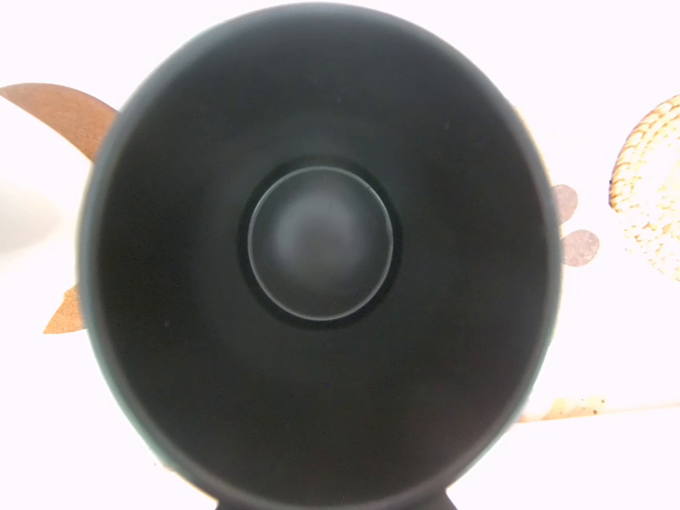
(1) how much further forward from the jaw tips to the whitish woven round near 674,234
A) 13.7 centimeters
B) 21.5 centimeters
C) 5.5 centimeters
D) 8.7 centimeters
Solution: D
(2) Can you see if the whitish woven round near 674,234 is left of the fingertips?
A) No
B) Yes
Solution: A
